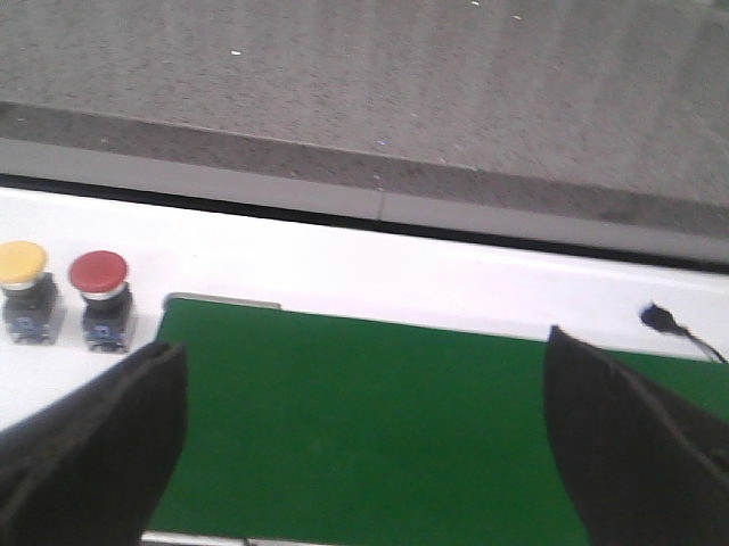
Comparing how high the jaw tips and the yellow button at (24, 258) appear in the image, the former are lower.
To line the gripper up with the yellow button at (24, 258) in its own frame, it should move 226 millimeters left and 68 millimeters down.
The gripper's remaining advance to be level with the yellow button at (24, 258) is 262 millimeters.
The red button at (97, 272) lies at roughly 384 millimeters from the camera.
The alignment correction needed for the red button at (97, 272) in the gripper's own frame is 178 millimeters left and 77 millimeters down.
